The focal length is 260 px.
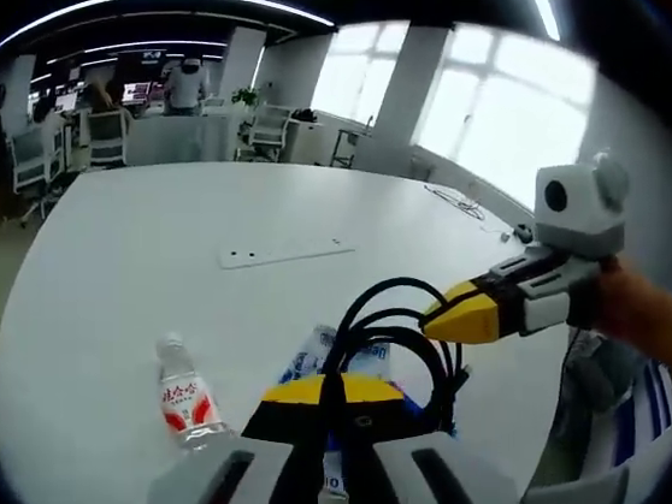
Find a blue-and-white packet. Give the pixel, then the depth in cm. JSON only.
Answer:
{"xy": [317, 356], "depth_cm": 29.2}

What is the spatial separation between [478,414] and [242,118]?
337.8 centimetres

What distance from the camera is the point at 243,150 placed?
2938mm

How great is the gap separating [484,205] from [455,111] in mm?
1068

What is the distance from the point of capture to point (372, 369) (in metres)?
0.29

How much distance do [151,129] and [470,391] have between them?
120.3 cm

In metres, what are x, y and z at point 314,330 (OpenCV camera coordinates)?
(-0.027, 0.102, 0.319)

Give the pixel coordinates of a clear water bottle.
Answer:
(188, 399)

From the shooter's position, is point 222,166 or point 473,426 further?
point 222,166

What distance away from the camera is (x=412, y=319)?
40.5 centimetres

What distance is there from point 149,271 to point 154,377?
18.9 cm

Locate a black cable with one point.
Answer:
(406, 338)

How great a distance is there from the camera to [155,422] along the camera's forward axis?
0.16m

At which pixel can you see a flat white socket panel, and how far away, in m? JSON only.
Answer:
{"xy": [283, 253], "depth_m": 0.469}

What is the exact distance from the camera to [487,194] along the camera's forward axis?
2070 millimetres

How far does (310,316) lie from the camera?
1.168ft

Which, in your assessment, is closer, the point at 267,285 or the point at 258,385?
the point at 258,385

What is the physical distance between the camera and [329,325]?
1.160 ft

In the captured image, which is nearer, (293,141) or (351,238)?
(351,238)

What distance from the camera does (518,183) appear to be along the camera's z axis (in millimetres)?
1832

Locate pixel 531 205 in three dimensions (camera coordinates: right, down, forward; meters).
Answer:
(1.761, -0.446, 1.759)

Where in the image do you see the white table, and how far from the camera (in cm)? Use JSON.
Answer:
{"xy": [122, 266], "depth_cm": 30.6}
